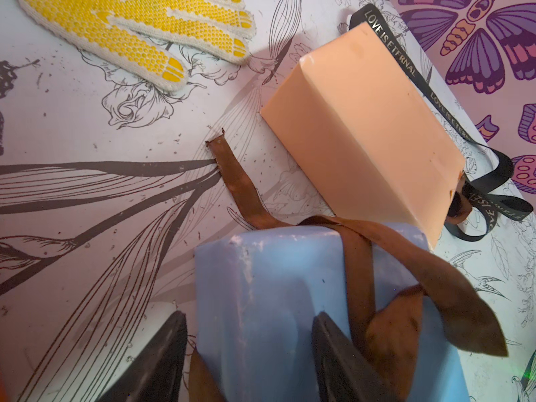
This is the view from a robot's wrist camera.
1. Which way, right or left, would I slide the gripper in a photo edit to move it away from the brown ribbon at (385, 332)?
left
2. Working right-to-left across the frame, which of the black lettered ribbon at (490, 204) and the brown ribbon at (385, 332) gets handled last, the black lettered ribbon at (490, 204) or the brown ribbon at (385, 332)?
the brown ribbon
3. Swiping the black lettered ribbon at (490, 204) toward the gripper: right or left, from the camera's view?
left
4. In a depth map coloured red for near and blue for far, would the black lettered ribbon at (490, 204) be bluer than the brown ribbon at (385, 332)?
yes
